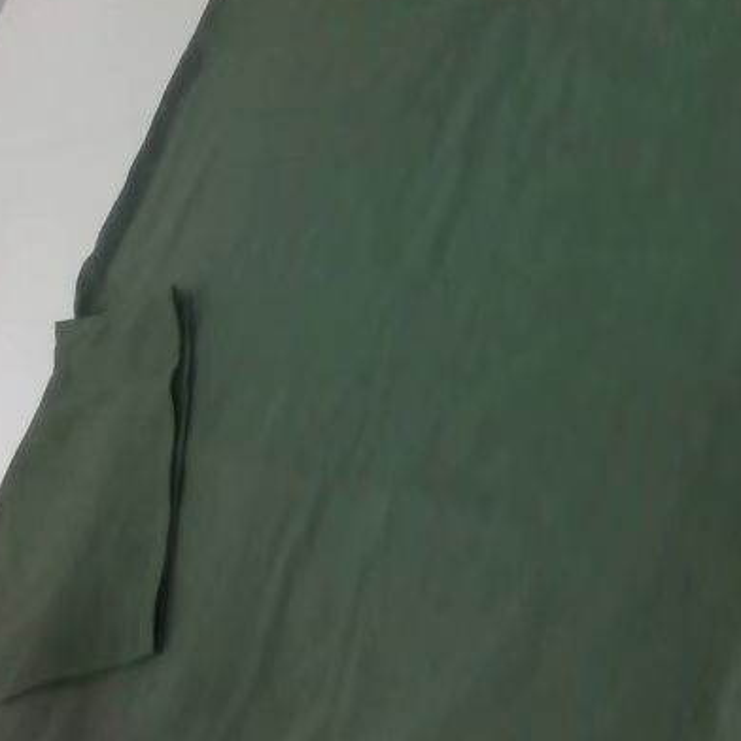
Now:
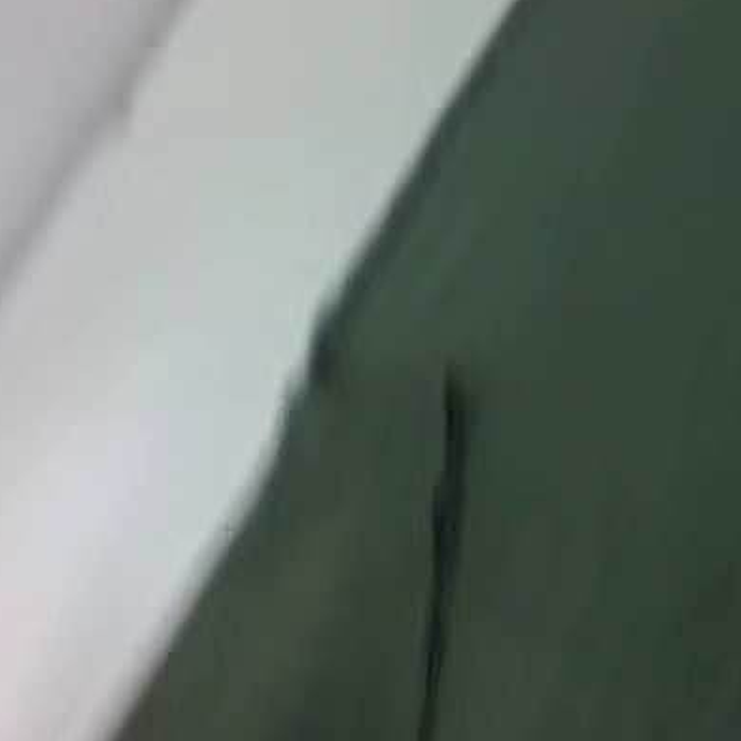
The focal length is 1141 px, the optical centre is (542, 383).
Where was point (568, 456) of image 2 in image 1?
[260, 340]
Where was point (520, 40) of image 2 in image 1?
[210, 43]
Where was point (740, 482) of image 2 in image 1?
[368, 320]
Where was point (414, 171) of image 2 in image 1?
[143, 164]
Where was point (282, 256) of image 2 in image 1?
[58, 260]
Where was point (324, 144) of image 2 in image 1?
[80, 165]
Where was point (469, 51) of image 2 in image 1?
[177, 62]
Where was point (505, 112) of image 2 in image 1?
[203, 101]
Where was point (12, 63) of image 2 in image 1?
out of view
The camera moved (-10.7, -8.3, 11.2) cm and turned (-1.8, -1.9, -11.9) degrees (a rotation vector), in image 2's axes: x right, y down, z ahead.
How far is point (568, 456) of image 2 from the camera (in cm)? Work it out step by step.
In image 1: (260, 340)
Lens distortion: small
With the camera's turn undone = (260, 340) rotated by (1.8, 1.9, 11.9) degrees = (317, 252)
Disparity in x = 317 − 568 = -251 px
Pixels from centre = 317 − 542 = -225 px
Depth = (focal length × move right − pixels from centre × move ahead) ÷ disparity = (1141 × (-10.7) − (-225) × 11.2) ÷ (-251) = (-12208.7 − (-2520)) ÷ (-251) = -9688.7 ÷ (-251) = 38.6 cm
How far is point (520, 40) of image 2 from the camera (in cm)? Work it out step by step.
In image 1: (210, 43)
Lens distortion: small
With the camera's turn undone = (210, 43) rotated by (1.8, 1.9, 11.9) degrees = (328, -51)
Disparity in x = 328 − 520 = -192 px
Pixels from centre = 328 − 542 = -214 px
Depth = (focal length × move right − pixels from centre × move ahead) ÷ disparity = (1141 × (-10.7) − (-214) × 11.2) ÷ (-192) = (-12208.7 − (-2396.8)) ÷ (-192) = -9811.9 ÷ (-192) = 51.1 cm
